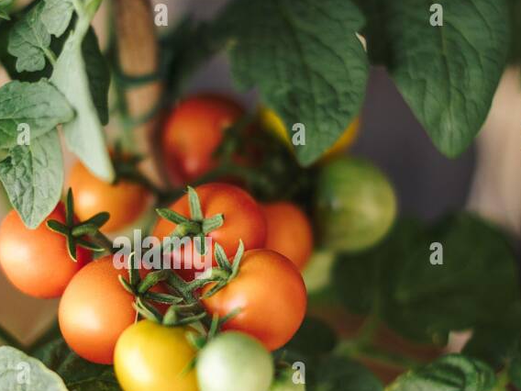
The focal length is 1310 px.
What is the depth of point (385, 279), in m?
0.42
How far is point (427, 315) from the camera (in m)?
0.41
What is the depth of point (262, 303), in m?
0.31
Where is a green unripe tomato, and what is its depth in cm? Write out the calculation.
Pixel: (353, 205)
Edges: (352, 157), (353, 251)
Size in the image = sqrt((353 - 352)^2 + (251 - 157)^2) = 94 px
Actual size ≈ 2.7 cm
Distance from the camera = focal length * actual size / size in the image = 1310 * 2.7 / 94 = 37.6 cm
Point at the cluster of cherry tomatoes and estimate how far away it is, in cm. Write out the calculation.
Pixel: (186, 282)
Edges: (68, 174), (301, 382)
Size in the image = sqrt((301 - 68)^2 + (382 - 174)^2) = 312 px
Actual size ≈ 7.5 cm
Distance from the camera = focal length * actual size / size in the image = 1310 * 7.5 / 312 = 31.5 cm
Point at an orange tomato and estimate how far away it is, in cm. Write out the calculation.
Pixel: (225, 235)
Edges: (172, 254), (260, 206)
Size in the image = sqrt((260 - 172)^2 + (254 - 206)^2) = 100 px
Actual size ≈ 2.5 cm
Distance from the camera = focal length * actual size / size in the image = 1310 * 2.5 / 100 = 32.8 cm
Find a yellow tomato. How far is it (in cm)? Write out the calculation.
Pixel: (285, 136)
Edges: (258, 119), (354, 139)
Size in the image = sqrt((354 - 258)^2 + (139 - 119)^2) = 98 px
Actual size ≈ 2.9 cm
Distance from the camera = focal length * actual size / size in the image = 1310 * 2.9 / 98 = 38.8 cm
